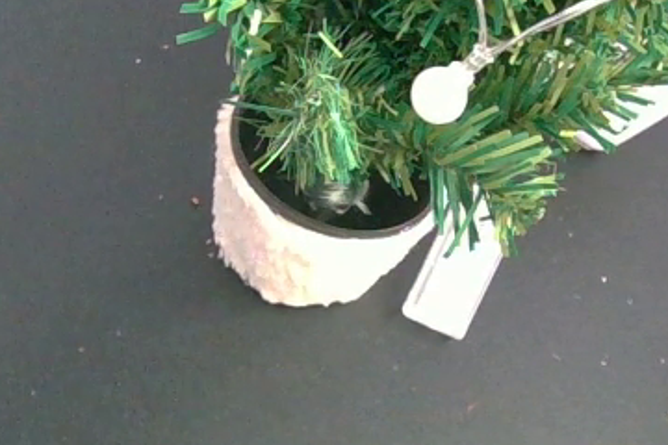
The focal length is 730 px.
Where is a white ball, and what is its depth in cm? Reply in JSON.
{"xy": [442, 86], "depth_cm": 19.9}
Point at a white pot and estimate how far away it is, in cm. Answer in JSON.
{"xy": [301, 262], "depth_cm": 31.1}
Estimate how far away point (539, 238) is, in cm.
44.4
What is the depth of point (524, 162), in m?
0.213
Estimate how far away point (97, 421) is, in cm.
28.3
